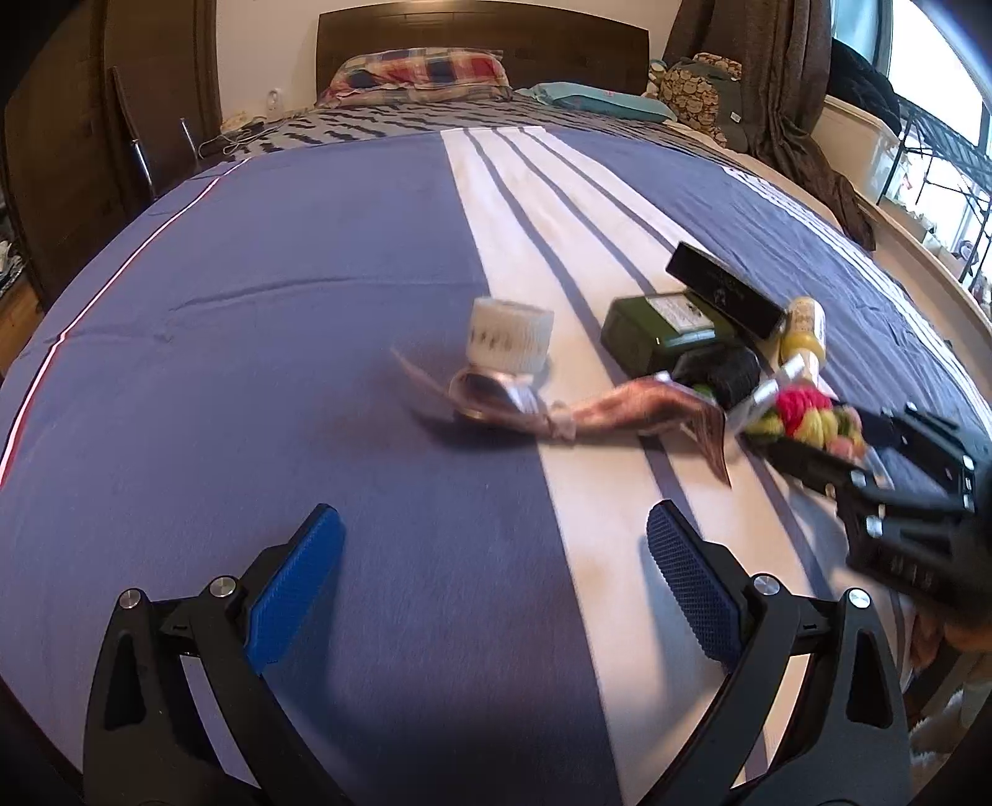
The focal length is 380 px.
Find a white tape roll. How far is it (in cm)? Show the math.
Location: (508, 334)
Endpoints: (469, 330), (548, 344)
Apparent span = √((548 − 469)² + (344 − 330)²) = 80 px
Physical span ≈ 3.2 cm
Distance from the camera = focal length × physical span ÷ apparent span = 380 × 3.2 ÷ 80 = 15.2 cm
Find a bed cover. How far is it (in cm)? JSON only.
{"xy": [497, 645], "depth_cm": 9.6}
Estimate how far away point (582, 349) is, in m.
0.183
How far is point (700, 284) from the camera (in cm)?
18.0
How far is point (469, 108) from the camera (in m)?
0.868
